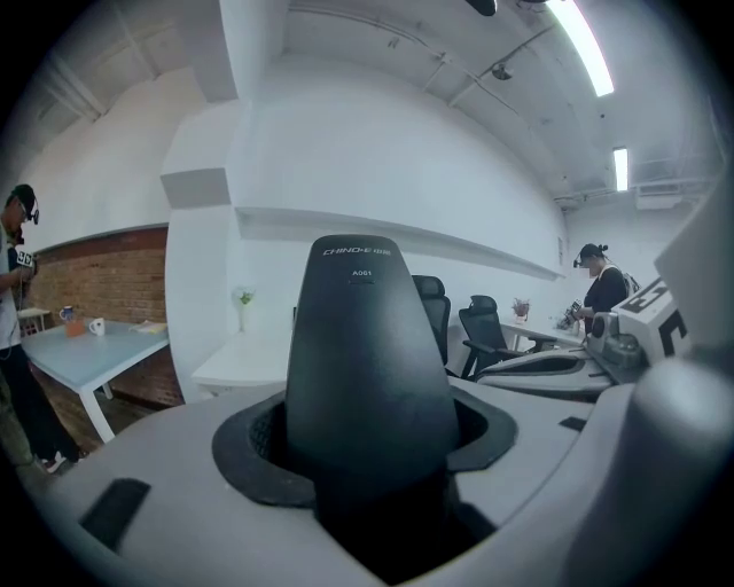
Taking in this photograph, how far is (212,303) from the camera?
28.57 inches

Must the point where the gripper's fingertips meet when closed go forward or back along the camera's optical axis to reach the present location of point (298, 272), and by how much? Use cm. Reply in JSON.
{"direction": "forward", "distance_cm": 94.2}

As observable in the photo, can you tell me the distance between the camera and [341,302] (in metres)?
0.095

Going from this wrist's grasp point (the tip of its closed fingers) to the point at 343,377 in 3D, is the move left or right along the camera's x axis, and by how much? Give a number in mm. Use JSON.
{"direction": "left", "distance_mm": 19}

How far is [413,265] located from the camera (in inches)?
52.79

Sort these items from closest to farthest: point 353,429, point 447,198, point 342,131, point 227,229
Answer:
1. point 353,429
2. point 227,229
3. point 342,131
4. point 447,198

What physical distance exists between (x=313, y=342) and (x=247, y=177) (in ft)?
3.813

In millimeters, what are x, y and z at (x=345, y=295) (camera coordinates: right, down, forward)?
(-13, 2, 97)

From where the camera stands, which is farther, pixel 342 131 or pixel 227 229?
pixel 342 131

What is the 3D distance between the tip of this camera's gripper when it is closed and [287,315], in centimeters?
107.0

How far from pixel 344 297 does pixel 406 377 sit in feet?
0.173

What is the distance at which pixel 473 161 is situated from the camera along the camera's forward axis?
53.56 inches

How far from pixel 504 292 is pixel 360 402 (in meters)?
2.430

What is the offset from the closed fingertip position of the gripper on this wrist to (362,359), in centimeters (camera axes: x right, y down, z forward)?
(-1.0, -2.2, -3.2)

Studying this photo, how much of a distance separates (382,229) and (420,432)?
1283 mm

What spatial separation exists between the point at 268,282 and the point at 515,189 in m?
2.933

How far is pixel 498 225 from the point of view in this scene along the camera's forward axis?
4.901 ft

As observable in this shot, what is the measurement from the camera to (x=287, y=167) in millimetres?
830

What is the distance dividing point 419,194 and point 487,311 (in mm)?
1139

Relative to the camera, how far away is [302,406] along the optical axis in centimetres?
6.5

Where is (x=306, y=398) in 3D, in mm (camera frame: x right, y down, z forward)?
(-27, 47, 67)

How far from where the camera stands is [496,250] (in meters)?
1.529

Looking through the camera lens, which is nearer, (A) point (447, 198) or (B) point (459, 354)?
(A) point (447, 198)

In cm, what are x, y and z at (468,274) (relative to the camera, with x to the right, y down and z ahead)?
(98.8, -17.0, 156.3)

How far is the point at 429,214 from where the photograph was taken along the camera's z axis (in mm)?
1177

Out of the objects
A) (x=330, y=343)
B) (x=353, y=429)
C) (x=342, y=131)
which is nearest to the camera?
(x=353, y=429)

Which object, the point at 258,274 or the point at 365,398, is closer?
the point at 365,398
